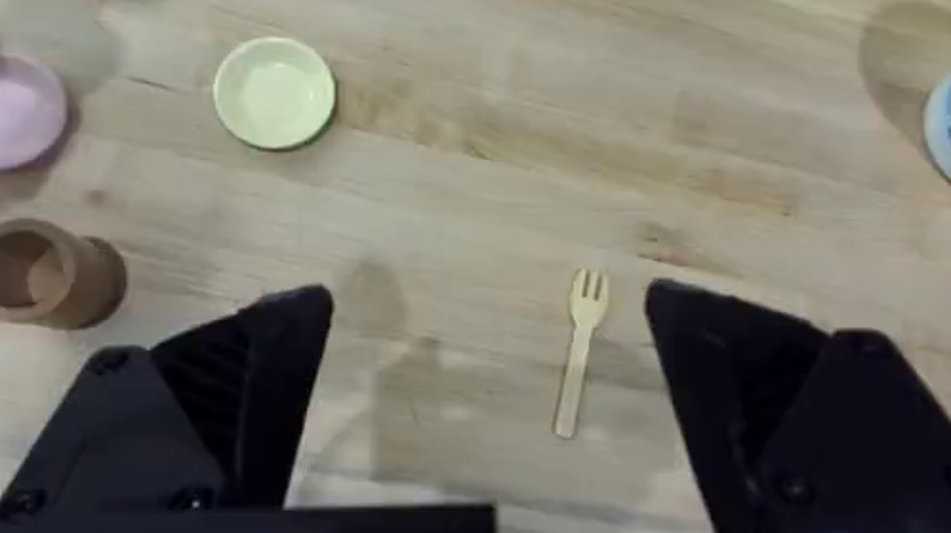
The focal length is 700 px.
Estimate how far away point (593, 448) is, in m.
0.460
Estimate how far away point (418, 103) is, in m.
0.491
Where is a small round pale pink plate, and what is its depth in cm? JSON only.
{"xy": [2, 115], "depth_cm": 45.0}
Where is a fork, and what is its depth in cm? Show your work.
Location: (591, 286)
Edges: (566, 436), (593, 271)
Apparent size = sqrt((593 - 566)**2 + (436 - 271)**2) = 167 px
True size ~ 11.3 cm
Distance from the camera = focal length * true size / apparent size = 700 * 11.3 / 167 = 47.4 cm
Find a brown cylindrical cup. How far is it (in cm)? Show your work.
Location: (44, 275)
Edges: (39, 324), (53, 226)
Apparent size = sqrt((53 - 39)**2 + (324 - 226)**2) = 99 px
True size ~ 5.5 cm
Distance from the camera = focal length * true size / apparent size = 700 * 5.5 / 99 = 38.9 cm
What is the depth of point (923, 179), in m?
0.532
